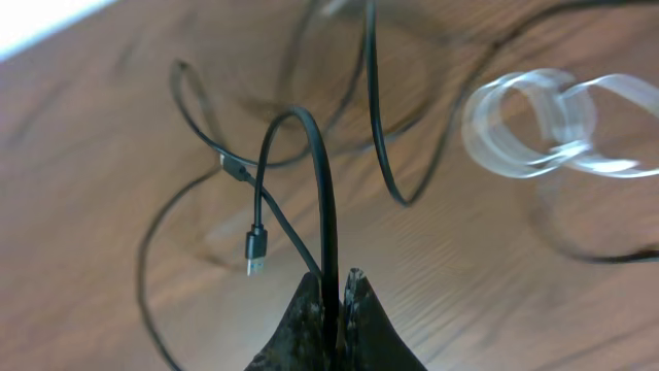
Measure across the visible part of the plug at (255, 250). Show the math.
Actual span: about 4.9 cm
Edges: (254, 275), (257, 226)
Span in the image = sqrt((257 - 254)^2 + (275 - 226)^2) = 49 px
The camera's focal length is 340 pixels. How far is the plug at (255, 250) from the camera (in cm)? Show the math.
Distance from the camera = focal length * actual span / span in the image = 340 * 4.9 / 49 = 34.0 cm
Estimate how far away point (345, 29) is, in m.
0.38
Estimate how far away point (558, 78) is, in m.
0.35
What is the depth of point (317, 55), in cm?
37.3
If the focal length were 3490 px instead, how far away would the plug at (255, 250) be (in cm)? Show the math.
Distance from the camera = focal length * actual span / span in the image = 3490 * 4.9 / 49 = 349.0 cm
